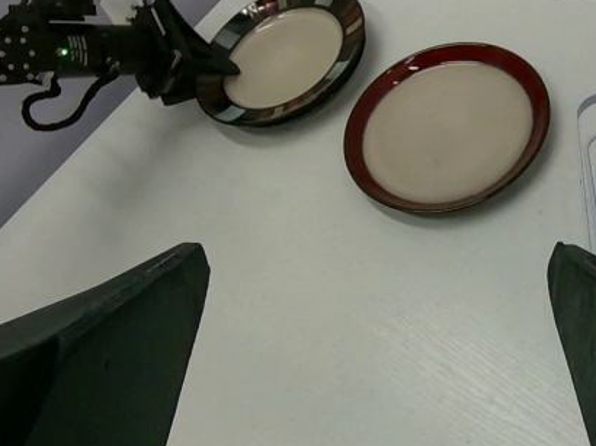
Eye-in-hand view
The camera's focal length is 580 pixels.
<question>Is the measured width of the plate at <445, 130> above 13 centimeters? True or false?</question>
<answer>True.</answer>
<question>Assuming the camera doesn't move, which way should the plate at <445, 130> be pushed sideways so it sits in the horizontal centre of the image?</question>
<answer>Left.</answer>
